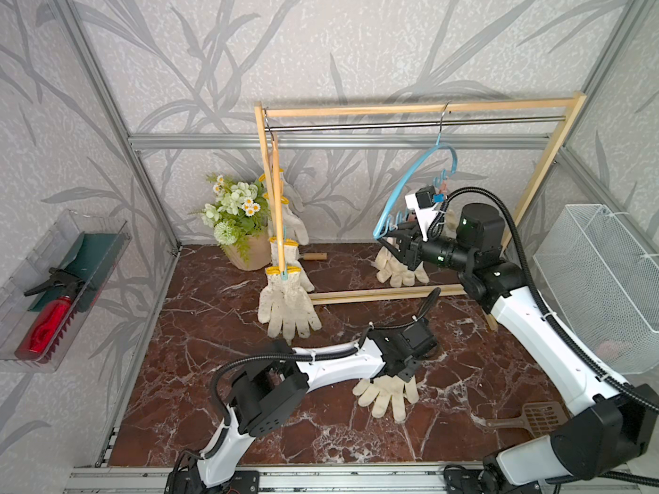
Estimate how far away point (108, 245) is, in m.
0.720
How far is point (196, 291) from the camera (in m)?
1.104
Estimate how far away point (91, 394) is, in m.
0.844
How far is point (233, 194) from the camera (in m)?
0.897
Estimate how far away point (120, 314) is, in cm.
95.9
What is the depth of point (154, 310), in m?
1.106
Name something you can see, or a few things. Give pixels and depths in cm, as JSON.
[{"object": "white glove", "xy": [291, 221], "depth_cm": 89.9}, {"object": "white glove", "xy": [288, 191], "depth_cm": 97.6}, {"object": "orange clip hanger", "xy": [277, 161], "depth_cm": 65.9}, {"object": "green dustpan", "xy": [93, 258], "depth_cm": 76.4}, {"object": "potted white flower plant", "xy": [237, 212], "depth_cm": 89.1}]
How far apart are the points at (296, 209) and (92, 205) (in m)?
0.517
